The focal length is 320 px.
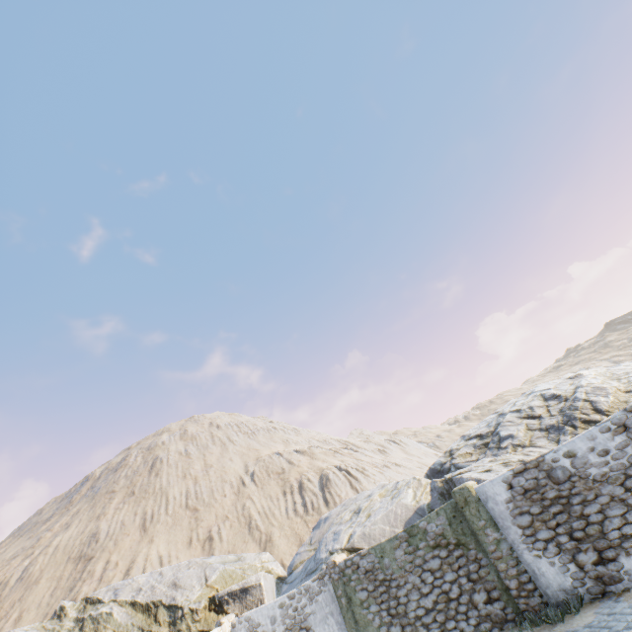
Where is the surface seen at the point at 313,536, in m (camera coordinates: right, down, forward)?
(-0.15, 13.43, 19.23)

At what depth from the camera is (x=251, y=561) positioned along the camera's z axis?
19.6 meters

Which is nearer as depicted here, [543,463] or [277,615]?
[543,463]

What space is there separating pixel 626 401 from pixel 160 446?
76461mm

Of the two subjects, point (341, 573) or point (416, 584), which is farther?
point (341, 573)

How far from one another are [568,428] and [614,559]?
7.66 m

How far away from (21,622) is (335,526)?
137ft

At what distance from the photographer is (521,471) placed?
898cm

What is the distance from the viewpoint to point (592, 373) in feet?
58.3

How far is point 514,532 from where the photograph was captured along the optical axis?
877 centimetres

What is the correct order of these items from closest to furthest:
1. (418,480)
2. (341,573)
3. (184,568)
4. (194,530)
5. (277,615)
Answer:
1. (341,573)
2. (277,615)
3. (418,480)
4. (184,568)
5. (194,530)

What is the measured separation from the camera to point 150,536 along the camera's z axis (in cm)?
4125

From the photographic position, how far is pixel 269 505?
42906 millimetres

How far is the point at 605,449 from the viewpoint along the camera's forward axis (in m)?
7.95

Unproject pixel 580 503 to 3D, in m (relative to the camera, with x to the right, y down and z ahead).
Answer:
(6.71, 4.76, 8.03)

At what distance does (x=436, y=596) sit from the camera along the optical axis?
9688 millimetres

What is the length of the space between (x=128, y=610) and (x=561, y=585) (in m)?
19.5

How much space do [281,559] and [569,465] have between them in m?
33.2

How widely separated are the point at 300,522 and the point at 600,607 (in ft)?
118

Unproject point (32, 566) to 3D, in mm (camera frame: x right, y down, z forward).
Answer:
(-37004, 32628, 41188)

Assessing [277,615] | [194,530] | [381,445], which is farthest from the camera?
[381,445]

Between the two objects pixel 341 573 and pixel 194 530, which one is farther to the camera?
pixel 194 530

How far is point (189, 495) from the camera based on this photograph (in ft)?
161
